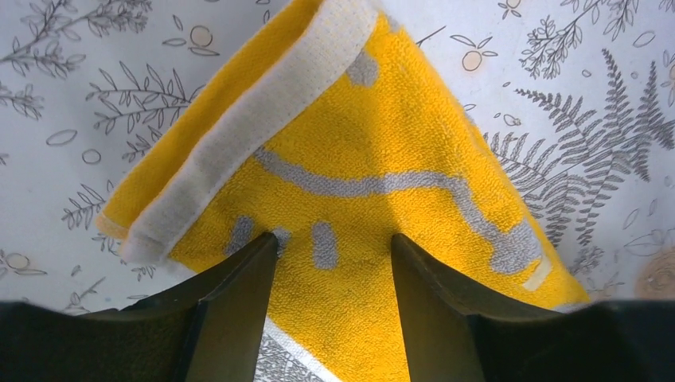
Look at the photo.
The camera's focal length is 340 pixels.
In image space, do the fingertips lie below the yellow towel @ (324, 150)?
Yes.
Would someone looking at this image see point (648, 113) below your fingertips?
No.
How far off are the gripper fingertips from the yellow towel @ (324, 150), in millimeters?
39 millimeters, roughly.
